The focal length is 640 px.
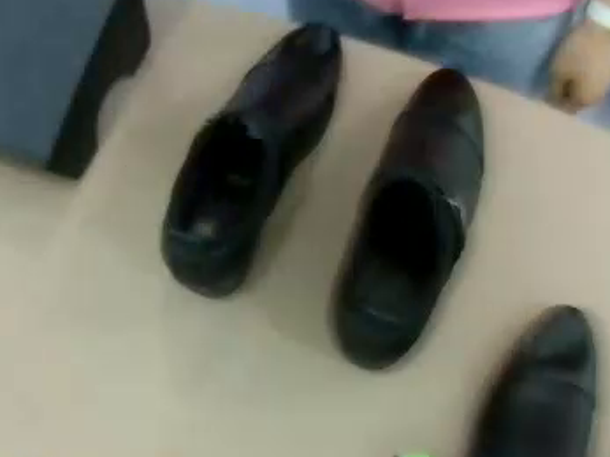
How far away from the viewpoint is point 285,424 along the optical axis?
0.47 metres

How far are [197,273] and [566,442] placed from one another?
290mm

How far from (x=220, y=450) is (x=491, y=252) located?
273 mm

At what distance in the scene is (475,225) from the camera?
53.1 centimetres

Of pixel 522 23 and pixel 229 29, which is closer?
pixel 229 29

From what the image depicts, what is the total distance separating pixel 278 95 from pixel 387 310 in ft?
0.65

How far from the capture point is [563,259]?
0.52 m

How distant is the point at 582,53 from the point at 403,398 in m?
0.42

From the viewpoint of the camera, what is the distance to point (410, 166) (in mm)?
451

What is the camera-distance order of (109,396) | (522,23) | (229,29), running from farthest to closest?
(522,23)
(229,29)
(109,396)

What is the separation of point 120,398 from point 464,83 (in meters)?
0.40

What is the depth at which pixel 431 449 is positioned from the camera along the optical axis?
0.47m

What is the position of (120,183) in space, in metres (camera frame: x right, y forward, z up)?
(-0.164, 0.555, 0.042)

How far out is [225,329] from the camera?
504 millimetres

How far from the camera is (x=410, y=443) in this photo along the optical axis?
0.47m

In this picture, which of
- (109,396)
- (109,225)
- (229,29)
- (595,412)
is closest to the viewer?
(595,412)

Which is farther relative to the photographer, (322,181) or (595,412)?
(322,181)

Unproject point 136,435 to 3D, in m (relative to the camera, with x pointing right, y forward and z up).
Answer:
(-0.131, 0.473, -0.163)

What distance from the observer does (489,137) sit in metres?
0.56

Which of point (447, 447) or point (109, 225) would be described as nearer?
point (447, 447)

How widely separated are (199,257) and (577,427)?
0.30 meters

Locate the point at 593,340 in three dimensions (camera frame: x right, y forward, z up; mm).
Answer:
(231, 469, -82)

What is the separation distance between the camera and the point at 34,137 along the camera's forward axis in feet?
1.64
